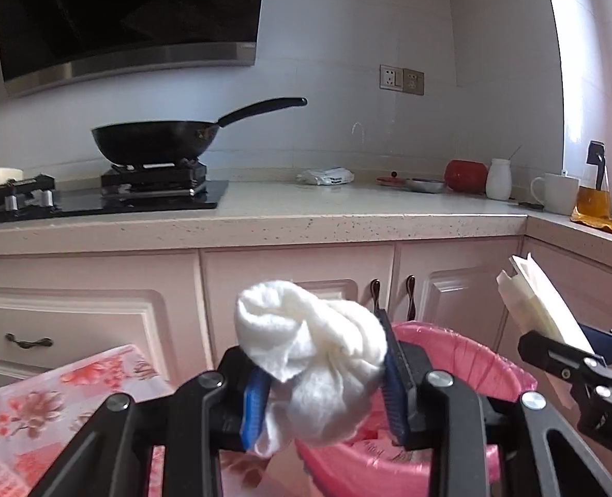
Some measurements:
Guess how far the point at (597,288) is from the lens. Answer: 35.1cm
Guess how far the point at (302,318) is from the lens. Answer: 8.8cm
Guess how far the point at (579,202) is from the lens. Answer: 53.0cm
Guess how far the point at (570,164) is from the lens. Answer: 59.2cm
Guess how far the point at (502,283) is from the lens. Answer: 16.3cm
